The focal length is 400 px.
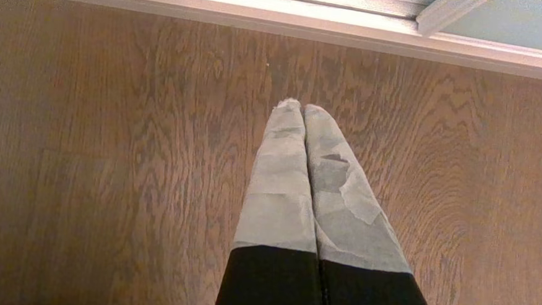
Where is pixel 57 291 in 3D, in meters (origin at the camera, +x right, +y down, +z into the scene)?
(-0.305, 0.197, 0.567)

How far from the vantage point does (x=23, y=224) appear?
1.843 feet

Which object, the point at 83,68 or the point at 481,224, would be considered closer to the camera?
the point at 83,68

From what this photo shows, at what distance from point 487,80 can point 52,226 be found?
0.674m

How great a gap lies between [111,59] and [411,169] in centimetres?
46.7

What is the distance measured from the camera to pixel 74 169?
0.565m

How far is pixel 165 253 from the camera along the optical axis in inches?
22.69

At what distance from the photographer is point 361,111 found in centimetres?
59.0

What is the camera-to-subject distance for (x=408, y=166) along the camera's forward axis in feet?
1.964

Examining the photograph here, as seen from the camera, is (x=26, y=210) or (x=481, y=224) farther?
(x=481, y=224)

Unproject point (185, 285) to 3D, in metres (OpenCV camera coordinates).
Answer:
(-0.123, 0.191, 0.579)

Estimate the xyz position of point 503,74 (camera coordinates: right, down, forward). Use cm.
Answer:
(35.2, -11.9, 60.3)

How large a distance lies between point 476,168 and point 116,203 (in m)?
0.535

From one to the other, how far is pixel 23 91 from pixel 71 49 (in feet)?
0.301

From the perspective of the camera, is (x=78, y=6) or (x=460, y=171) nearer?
(x=78, y=6)

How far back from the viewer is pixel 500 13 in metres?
0.428

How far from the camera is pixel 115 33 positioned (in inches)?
22.17

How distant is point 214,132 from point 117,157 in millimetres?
142

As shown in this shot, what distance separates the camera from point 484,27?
47.0 cm

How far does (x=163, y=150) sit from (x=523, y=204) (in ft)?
1.799

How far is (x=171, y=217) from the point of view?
576 mm
